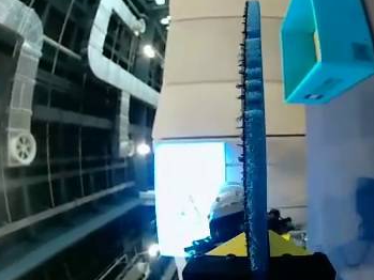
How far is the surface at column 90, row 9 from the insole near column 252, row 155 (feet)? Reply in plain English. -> The distance is about 20.1 ft.
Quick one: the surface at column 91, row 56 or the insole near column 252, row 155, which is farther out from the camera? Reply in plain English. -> My answer is the surface at column 91, row 56.
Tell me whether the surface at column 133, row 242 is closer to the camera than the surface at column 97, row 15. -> no
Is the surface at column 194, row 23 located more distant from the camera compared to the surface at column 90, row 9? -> no
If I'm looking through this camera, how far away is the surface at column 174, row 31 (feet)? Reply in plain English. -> About 8.1 ft.
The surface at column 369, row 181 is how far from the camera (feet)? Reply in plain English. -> It's roughly 1.3 ft from the lens.
